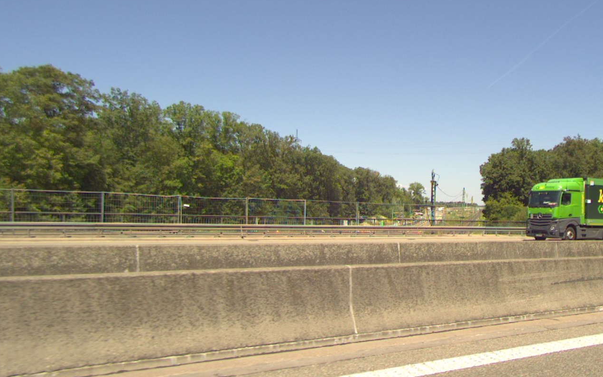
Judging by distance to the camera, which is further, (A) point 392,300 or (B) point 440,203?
(B) point 440,203

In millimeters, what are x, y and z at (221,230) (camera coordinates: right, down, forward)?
(-4300, 2260, 26397)

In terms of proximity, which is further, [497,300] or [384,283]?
[497,300]

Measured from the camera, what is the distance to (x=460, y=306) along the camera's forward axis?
6.06 m

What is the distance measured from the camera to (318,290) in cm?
536

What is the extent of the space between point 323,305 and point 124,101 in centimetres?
8417

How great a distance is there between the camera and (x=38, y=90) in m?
66.4

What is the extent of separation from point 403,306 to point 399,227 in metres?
25.2

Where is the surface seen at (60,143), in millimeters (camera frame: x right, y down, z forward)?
(-29275, -5256, 62238)

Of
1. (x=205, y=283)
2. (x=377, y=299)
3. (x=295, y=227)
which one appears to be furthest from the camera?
(x=295, y=227)

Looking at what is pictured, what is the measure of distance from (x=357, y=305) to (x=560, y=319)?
10.1ft

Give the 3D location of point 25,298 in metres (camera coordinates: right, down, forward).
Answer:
(-2.37, 0.93, 4.37)

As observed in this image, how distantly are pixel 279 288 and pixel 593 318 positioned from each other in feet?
15.1

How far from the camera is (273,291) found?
17.0 ft

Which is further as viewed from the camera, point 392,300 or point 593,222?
point 593,222

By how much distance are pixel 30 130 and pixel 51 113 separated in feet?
30.8

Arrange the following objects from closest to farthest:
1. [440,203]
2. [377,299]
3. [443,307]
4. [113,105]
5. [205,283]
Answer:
[205,283] < [377,299] < [443,307] < [440,203] < [113,105]

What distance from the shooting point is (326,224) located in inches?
1067

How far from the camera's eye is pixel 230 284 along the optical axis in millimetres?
5023

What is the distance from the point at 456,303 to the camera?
6.03 m

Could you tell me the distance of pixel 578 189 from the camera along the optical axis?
89.8 feet

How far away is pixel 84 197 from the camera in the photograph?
69.3m

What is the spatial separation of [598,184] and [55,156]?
58.5 metres
